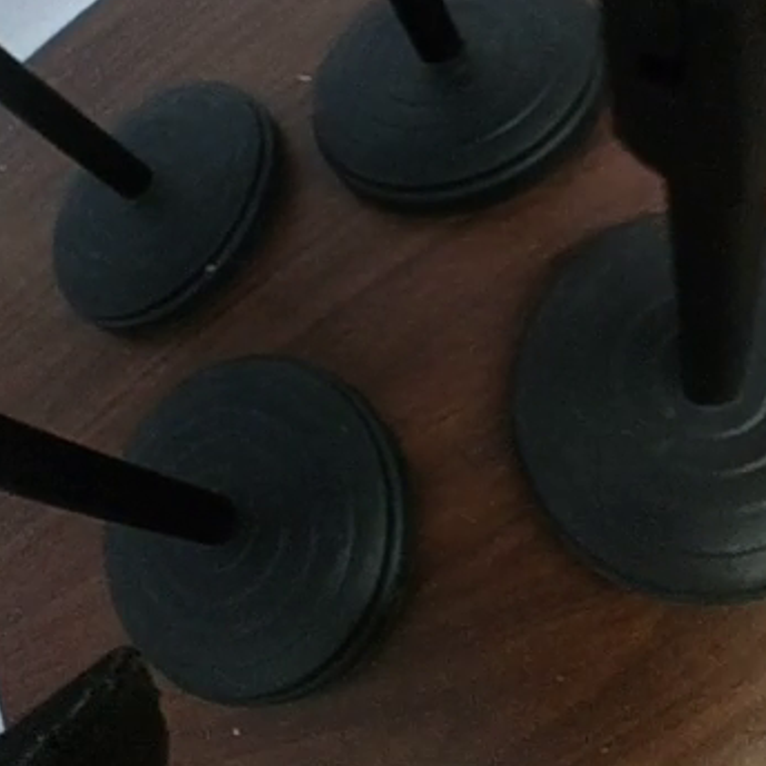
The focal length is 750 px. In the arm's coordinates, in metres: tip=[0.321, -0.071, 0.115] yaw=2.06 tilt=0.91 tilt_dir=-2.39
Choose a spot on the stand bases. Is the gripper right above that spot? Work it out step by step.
Stand bases: pixel (711, 406)
Where the gripper would land: (593, 676)
Offset right in the picture ~ 0.036 m
Offset up in the picture ~ 0.067 m
Picture right, in the arm's axes = (cos(yaw), sin(yaw)) = (cos(2.06), sin(2.06)) = (-0.470, 0.883)
Picture up, in the arm's axes = (-sin(yaw), cos(yaw)) = (-0.883, -0.470)
Move = offset right * picture right + offset up * picture up = 0.036 * (-0.470, 0.883) + 0.067 * (-0.883, -0.470) = (-0.076, 0.000) m
Goal = tip + move = (0.321, -0.071) + (-0.076, 0.000) = (0.245, -0.071) m
Length of the move = sqrt((-0.076)**2 + 0.000**2) = 0.076 m
Lined up (within 0.02 m)? 0.076 >= 0.02, so no
